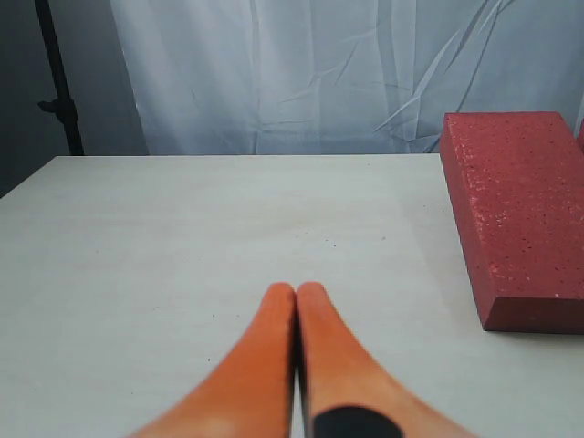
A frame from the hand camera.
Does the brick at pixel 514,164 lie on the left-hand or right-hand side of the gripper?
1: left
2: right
2
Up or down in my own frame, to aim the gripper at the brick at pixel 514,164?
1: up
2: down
2
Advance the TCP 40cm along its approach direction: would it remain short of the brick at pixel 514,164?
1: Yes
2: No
2
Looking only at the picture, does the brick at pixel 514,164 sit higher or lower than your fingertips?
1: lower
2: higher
2
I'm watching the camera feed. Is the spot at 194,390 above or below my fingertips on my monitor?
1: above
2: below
2
